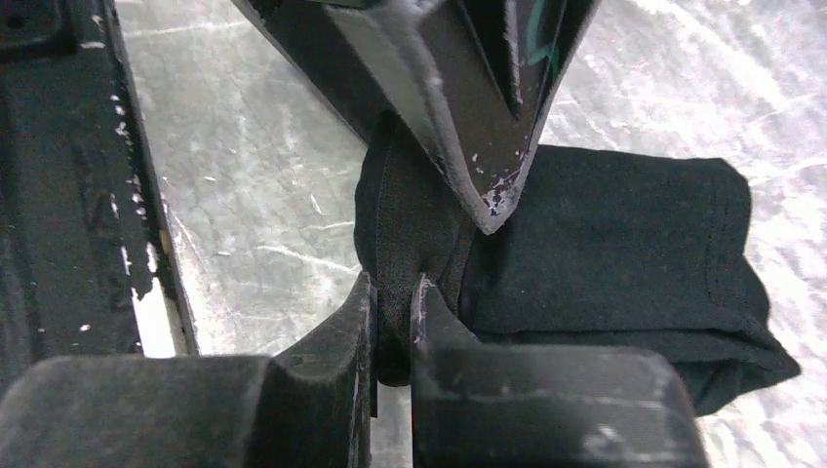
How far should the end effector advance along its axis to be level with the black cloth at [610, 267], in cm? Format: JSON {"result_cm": 2.5}
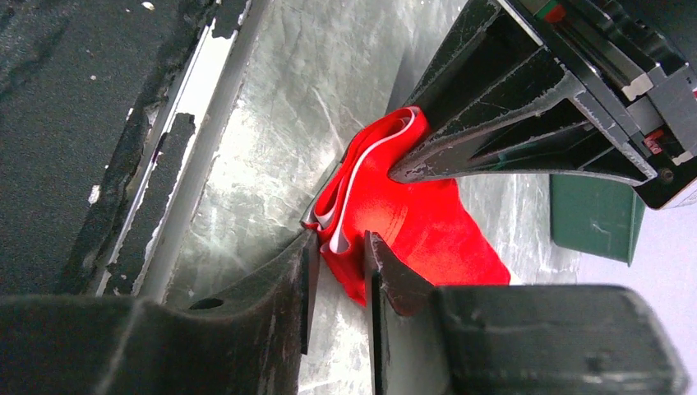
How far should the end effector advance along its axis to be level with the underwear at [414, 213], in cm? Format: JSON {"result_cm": 3.1}
